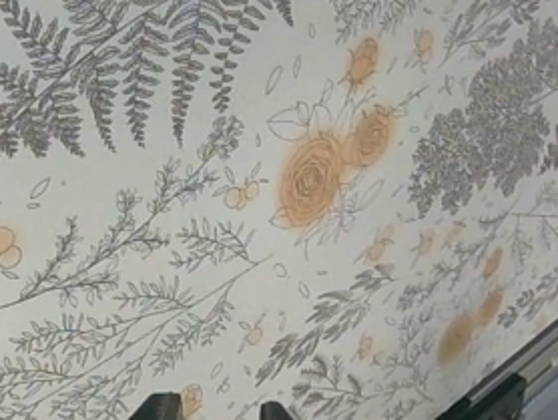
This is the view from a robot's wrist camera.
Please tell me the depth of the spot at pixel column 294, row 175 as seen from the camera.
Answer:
I'd say 35.3cm.
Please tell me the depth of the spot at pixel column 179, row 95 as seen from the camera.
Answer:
I'd say 29.2cm.
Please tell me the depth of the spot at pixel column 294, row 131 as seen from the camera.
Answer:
I'd say 34.4cm.
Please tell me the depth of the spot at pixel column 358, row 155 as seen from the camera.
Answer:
I'd say 38.3cm.
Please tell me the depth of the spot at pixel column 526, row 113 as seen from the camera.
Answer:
I'd say 49.0cm.
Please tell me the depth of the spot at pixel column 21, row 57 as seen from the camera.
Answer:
I'd say 24.2cm.
